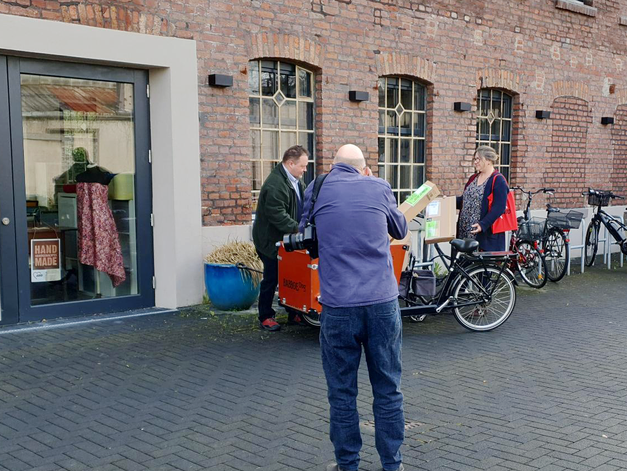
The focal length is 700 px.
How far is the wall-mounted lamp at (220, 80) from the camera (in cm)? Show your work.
Endpoints: (207, 80), (233, 81)
True span ≈ 31.7 cm
Apparent span = √((233 − 207)² + (81 − 80)²) = 26 px
Distance = focal length × true span / apparent span = 700 × 31.7 / 26 = 853.5 cm
